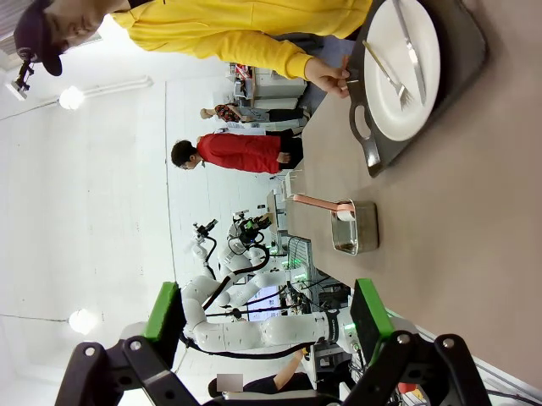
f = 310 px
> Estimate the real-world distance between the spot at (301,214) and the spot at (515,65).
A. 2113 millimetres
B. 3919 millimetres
A
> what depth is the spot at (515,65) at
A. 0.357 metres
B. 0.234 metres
B
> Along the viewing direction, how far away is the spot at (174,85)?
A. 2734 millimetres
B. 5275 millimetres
B
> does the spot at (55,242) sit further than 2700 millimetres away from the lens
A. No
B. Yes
B
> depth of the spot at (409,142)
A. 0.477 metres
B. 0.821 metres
A
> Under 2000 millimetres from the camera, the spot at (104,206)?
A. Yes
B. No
B
